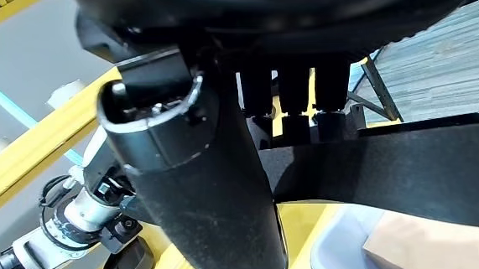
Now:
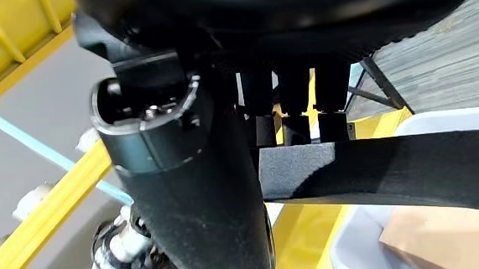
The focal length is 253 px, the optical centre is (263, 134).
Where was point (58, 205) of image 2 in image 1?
[13, 163]
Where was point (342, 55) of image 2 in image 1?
on the gripper
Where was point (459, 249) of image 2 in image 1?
[448, 265]
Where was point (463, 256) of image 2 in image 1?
out of view
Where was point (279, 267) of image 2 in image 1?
hidden
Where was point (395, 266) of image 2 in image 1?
out of view
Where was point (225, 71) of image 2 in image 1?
on the gripper
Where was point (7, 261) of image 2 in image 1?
out of view
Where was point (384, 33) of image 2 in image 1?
on the gripper
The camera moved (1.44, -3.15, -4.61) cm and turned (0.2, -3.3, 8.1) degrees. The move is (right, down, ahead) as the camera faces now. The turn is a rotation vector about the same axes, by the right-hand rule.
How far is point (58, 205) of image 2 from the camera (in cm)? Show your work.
Same point in image 1: (13, 163)
Lens distortion: small
Corrected for the turn = (13, 163) rotated by (-0.2, 3.3, -8.1) degrees = (46, 195)
Shift in x = 46 − 58 = -12 px
Pixels from centre = 46 − 263 = -217 px
Depth = (focal length × move right − pixels from centre × move ahead) / shift = (253 × 1.44 − (-217) × (-4.61)) / (-12) = (364.32 − 1000.37) / (-12) = -636.05 / (-12) = 53.0 cm
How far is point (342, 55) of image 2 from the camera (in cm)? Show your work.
Same point in image 1: it moves with the camera, so can't triangulate
Depth ≈ 7.3 cm
